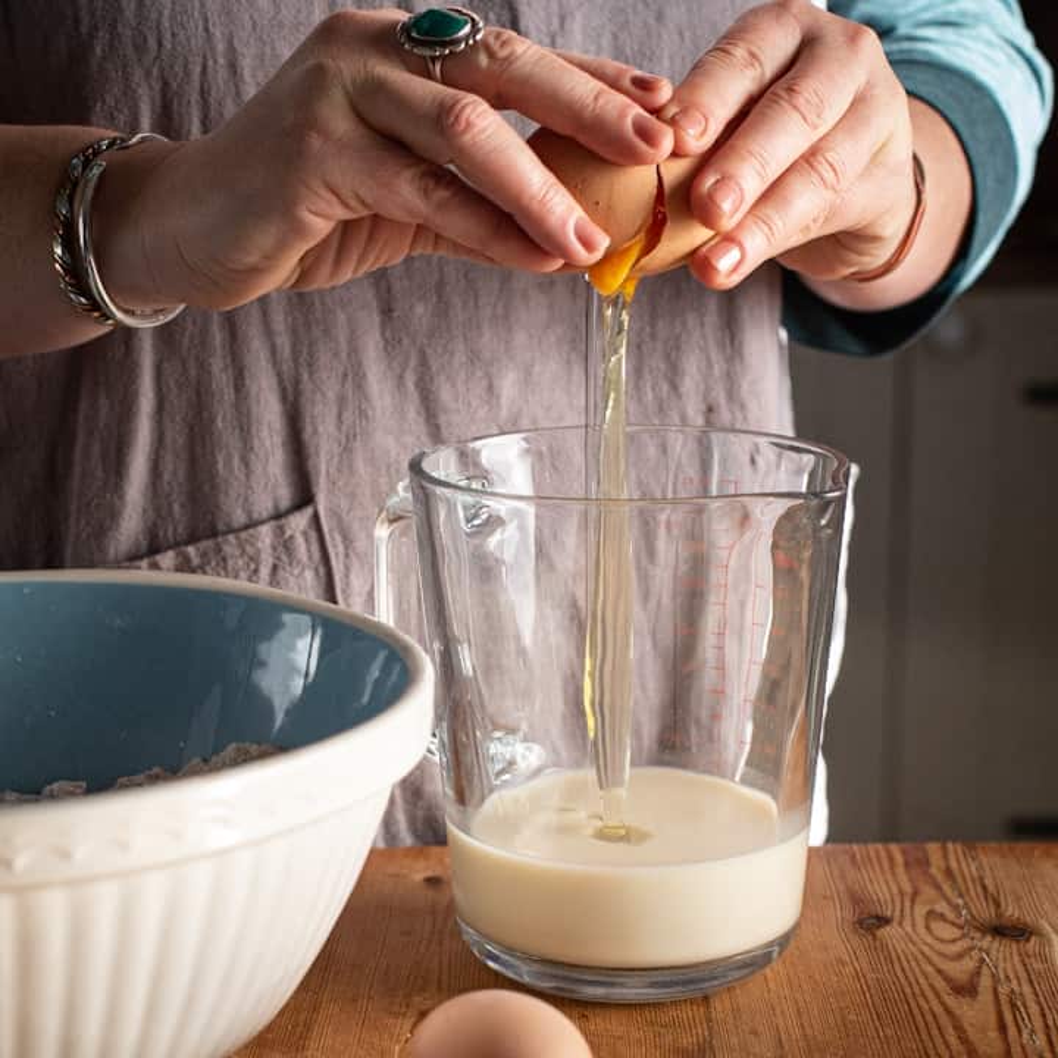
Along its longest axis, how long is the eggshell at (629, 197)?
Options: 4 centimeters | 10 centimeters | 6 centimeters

6 centimeters

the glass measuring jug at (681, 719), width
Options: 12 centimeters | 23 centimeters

12 centimeters

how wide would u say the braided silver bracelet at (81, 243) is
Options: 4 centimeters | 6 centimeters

6 centimeters

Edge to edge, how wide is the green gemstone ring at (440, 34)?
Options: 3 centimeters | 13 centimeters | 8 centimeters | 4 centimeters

3 centimeters

